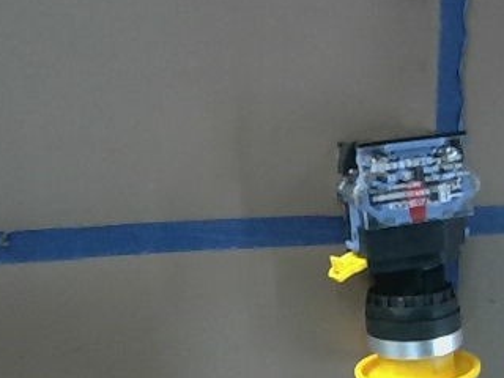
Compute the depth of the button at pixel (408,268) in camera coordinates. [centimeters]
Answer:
approx. 21 centimetres
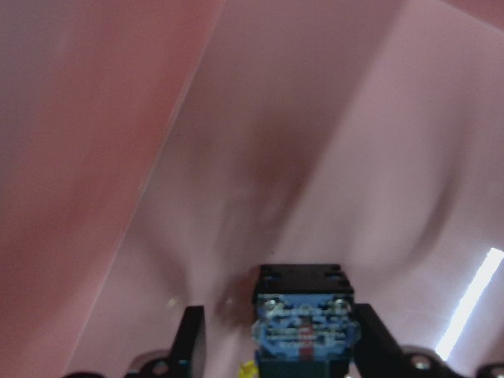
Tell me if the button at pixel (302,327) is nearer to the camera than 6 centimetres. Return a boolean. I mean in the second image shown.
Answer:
false
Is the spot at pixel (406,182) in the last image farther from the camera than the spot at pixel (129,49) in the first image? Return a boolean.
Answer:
false
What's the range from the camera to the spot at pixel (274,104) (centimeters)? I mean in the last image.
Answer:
approx. 15 centimetres
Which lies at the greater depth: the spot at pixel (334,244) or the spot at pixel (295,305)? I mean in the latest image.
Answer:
the spot at pixel (334,244)
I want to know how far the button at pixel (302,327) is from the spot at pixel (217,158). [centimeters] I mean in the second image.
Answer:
approx. 7 centimetres
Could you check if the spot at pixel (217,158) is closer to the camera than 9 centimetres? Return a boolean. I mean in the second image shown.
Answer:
false
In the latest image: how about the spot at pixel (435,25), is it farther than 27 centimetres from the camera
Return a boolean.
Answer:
false
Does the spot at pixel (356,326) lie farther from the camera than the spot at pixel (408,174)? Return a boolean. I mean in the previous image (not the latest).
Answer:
true
